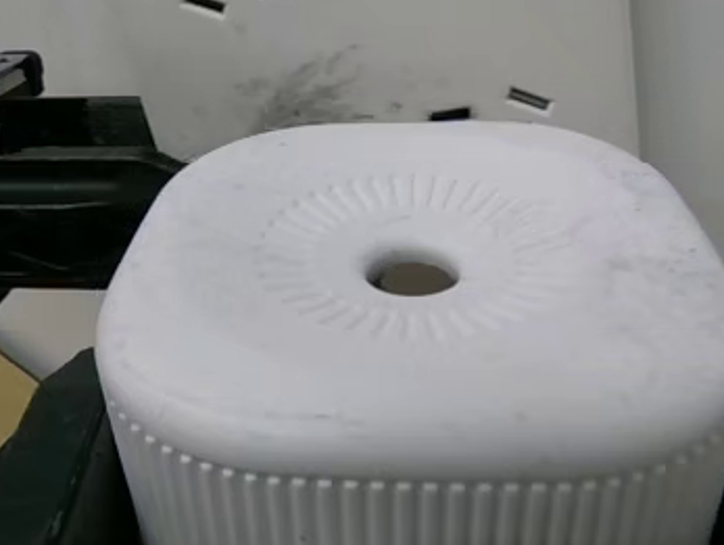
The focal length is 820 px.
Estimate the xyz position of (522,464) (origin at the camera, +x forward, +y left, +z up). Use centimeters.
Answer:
(5.9, -1.1, -1.4)

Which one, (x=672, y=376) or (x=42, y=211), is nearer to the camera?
(x=672, y=376)

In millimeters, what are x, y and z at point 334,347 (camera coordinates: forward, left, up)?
(65, 2, -6)

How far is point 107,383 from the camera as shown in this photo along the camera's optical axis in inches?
2.63

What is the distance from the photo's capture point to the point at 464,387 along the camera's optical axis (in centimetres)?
6.2

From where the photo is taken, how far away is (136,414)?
0.063 metres

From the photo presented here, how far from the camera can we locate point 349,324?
68 millimetres

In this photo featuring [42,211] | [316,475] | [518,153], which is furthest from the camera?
[42,211]

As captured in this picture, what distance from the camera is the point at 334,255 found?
0.078 m

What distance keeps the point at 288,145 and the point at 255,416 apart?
0.149 feet

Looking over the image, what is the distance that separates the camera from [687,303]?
0.229ft

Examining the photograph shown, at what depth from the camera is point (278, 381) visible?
0.062 meters

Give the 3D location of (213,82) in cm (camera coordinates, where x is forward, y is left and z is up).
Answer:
(13.0, 2.4, 3.0)

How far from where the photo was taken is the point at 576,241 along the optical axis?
7.8 centimetres

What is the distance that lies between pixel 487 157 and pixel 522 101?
0.039 metres

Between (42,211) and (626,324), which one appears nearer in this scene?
(626,324)

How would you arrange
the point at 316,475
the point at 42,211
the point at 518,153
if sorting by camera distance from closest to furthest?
the point at 316,475 → the point at 518,153 → the point at 42,211

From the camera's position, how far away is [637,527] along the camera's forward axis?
2.50 inches

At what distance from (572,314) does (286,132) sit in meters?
0.046

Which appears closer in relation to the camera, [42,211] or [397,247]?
[397,247]

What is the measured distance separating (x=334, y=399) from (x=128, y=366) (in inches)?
0.68

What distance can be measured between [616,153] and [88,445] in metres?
0.064

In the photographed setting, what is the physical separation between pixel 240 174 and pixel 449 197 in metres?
0.024
